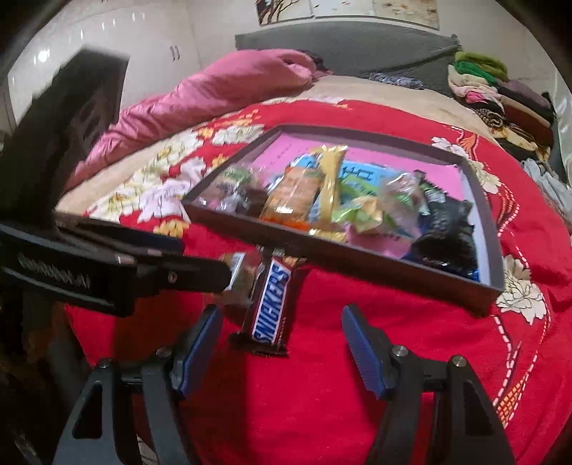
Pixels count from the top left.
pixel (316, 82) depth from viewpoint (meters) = 1.059
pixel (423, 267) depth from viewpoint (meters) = 0.119
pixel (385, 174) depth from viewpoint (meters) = 0.240
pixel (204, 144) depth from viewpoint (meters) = 0.362
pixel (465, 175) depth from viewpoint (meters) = 0.208
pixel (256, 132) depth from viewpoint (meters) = 0.361
